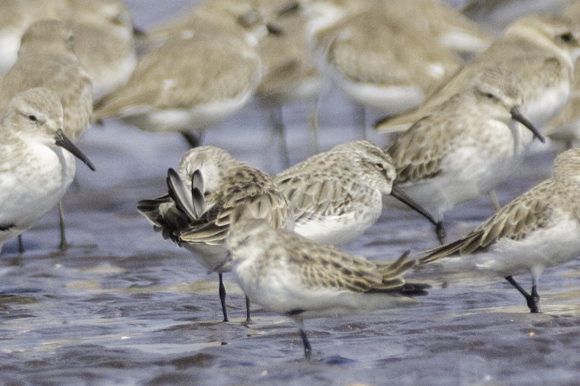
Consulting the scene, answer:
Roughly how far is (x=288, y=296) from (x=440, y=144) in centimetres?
307

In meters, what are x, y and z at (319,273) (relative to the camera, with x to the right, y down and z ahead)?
(0.14, 0.37, 6.20)

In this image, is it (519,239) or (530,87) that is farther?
(530,87)

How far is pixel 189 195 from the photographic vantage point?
7.41 m

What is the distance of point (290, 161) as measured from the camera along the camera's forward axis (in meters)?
13.5

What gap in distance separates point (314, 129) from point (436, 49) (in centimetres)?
220

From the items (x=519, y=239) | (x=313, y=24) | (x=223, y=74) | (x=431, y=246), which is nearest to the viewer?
(x=519, y=239)

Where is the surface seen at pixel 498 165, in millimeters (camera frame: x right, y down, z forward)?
(1410, -188, 9000)

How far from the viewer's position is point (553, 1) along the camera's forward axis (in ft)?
53.9

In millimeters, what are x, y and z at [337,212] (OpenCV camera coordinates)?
(283, 116, 7878)

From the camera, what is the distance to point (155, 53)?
1174cm

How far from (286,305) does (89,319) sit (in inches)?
76.0

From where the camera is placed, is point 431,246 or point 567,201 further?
point 431,246

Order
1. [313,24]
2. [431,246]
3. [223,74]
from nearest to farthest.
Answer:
1. [431,246]
2. [223,74]
3. [313,24]

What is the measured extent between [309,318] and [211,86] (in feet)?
17.0

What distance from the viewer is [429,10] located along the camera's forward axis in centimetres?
1369

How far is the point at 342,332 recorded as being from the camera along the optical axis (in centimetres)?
715

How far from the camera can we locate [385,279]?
623 centimetres

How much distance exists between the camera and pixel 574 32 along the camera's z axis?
34.8 feet

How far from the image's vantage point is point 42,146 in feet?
28.4

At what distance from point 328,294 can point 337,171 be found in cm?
194

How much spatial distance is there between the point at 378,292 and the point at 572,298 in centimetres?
200

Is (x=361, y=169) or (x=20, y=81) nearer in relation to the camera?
(x=361, y=169)
